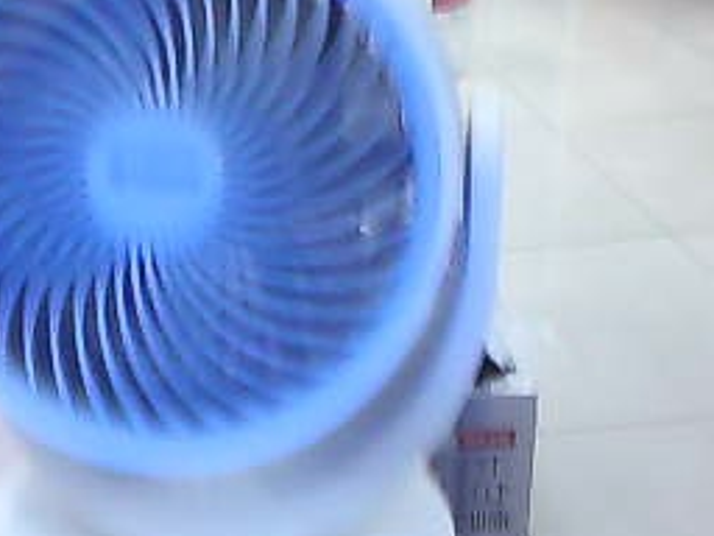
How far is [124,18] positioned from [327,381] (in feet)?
0.45

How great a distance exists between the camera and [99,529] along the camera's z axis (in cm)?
52.4

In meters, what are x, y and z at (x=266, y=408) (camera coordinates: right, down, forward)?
(-0.030, 0.047, 0.423)

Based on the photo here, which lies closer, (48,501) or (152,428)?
(152,428)

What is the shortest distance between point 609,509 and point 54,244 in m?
1.68

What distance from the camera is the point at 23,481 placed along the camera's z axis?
0.57 m

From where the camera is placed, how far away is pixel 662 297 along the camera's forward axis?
8.586ft

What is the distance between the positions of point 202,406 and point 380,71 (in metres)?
0.13

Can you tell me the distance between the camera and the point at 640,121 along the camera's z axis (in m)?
3.52

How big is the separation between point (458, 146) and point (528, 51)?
12.330 ft

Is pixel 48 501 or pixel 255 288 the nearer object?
pixel 255 288

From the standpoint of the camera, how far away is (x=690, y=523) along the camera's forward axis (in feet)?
6.47

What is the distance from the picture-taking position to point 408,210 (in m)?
0.41

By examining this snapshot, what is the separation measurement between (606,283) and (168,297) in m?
2.31

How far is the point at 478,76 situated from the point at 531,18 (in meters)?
0.80

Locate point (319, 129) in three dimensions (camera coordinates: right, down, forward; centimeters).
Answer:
(-1.2, -4.4, 40.3)

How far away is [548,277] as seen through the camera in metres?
2.69

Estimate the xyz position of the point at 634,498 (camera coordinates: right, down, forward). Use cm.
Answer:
(41.1, 34.4, 202.4)

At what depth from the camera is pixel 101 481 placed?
52.7cm

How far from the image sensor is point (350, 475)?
52.4 cm
